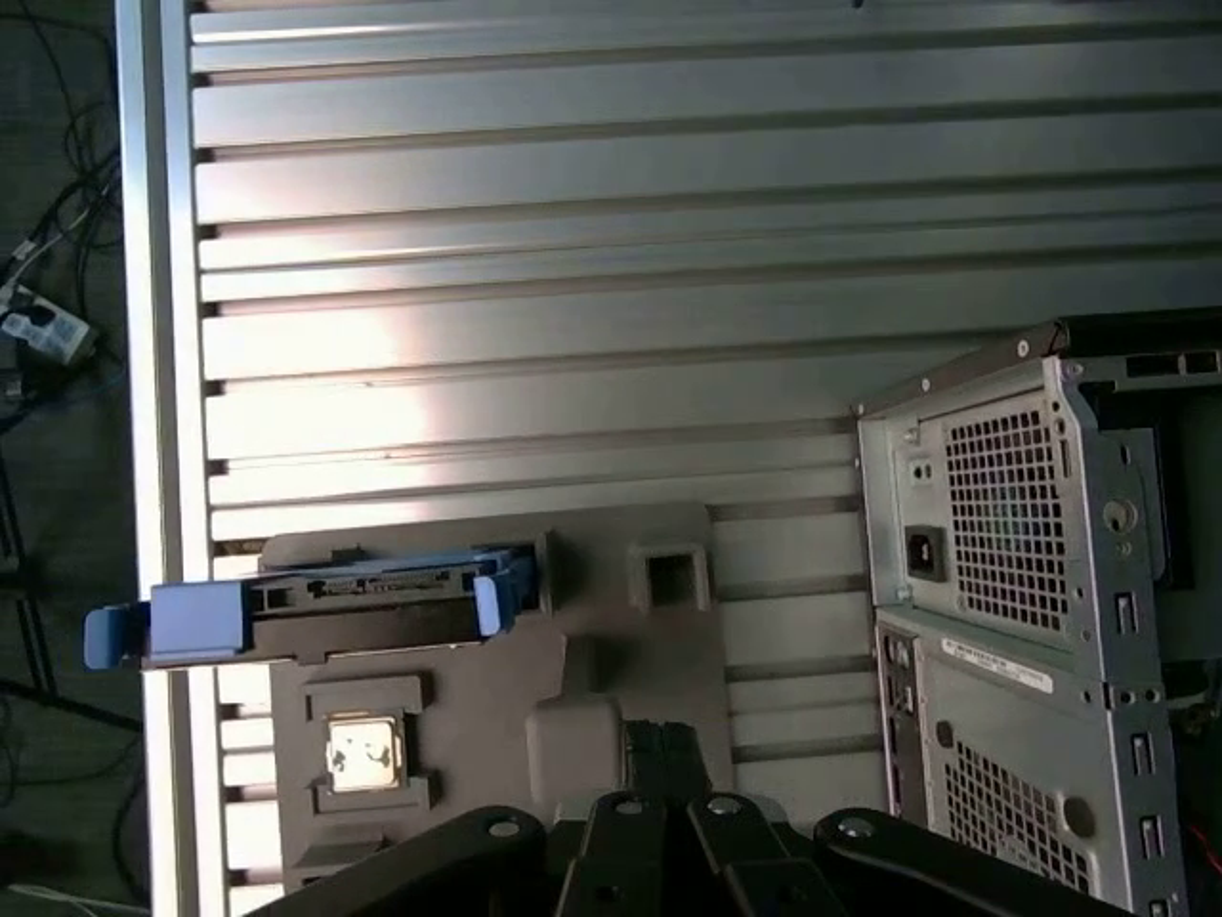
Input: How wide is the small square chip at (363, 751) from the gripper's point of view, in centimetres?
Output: Around 3.4 centimetres.
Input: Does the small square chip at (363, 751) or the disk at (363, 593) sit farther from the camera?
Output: The small square chip.
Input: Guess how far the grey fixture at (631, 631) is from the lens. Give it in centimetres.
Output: Around 36.8 centimetres.
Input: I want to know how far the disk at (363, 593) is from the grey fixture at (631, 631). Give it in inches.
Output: Around 6.9 inches.
